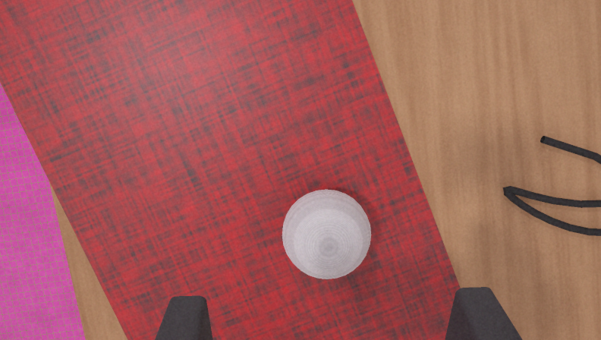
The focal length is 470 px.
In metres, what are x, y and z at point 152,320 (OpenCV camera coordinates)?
(-0.101, 0.103, 0.317)

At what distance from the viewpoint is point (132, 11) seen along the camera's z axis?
0.29 metres

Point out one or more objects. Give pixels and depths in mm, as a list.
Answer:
- ball (326,234): 254 mm

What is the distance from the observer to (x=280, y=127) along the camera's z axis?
0.975ft

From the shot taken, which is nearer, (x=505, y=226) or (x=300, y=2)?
(x=300, y=2)

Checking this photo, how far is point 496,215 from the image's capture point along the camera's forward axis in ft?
1.01

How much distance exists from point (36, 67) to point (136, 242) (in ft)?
0.42

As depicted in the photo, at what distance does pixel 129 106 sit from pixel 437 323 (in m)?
0.25

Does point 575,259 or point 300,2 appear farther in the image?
point 575,259

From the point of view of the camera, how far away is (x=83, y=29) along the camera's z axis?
28.8 centimetres

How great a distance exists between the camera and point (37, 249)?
3.950 ft

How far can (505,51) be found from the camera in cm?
29.2

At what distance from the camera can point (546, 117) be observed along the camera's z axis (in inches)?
11.73

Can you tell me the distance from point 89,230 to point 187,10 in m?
0.16

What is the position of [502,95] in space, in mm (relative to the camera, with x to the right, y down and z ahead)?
(128, -47, 296)

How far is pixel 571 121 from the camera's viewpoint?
0.30m

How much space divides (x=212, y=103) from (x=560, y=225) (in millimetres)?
239
